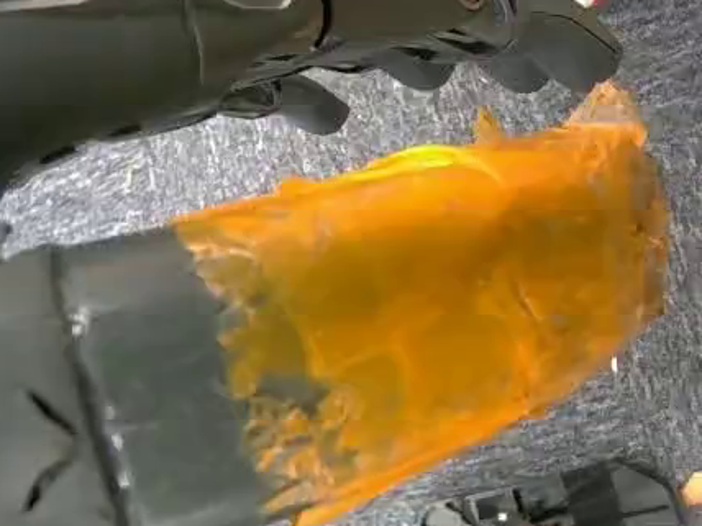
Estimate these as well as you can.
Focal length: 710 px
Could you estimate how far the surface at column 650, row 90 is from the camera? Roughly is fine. 57 cm
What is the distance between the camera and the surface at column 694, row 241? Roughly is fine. 54 cm
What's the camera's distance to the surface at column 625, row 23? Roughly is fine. 59 cm
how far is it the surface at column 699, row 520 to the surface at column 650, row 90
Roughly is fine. 36 cm
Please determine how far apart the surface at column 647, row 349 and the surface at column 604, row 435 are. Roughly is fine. 8 cm
